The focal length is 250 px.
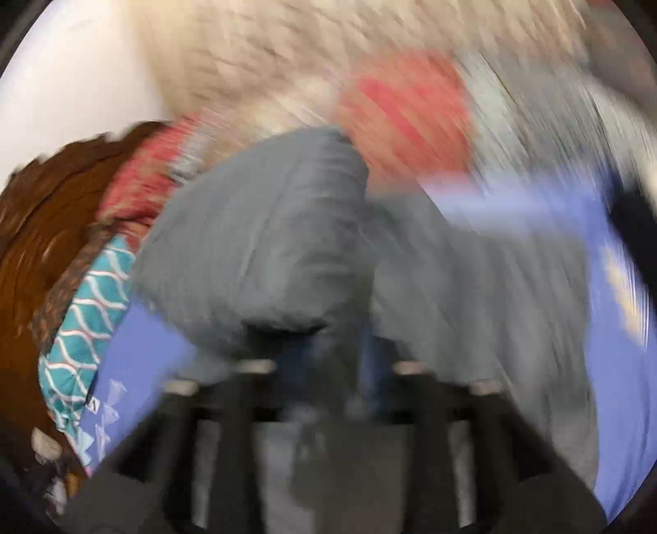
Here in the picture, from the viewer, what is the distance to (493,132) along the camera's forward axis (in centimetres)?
30.6

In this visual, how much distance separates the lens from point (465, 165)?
31.0cm

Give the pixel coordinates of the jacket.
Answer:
(263, 247)

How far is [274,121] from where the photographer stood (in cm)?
43.2

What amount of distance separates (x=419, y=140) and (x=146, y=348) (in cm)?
64.4

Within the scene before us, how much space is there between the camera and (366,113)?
389 millimetres

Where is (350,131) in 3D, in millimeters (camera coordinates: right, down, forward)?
(31, -220, 384)

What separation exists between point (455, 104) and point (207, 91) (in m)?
1.10

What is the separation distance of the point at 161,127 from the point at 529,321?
147.3cm

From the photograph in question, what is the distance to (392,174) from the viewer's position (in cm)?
34.6

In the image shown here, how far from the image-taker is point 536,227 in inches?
10.13

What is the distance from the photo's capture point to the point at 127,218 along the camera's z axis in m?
0.50

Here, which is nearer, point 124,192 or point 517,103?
point 517,103

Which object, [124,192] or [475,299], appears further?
[124,192]

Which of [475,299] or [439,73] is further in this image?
[439,73]

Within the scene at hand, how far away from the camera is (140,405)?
0.29 meters

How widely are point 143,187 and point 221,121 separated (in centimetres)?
27.1

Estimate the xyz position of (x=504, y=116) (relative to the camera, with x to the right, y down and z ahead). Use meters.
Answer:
(0.309, -0.260, 0.311)
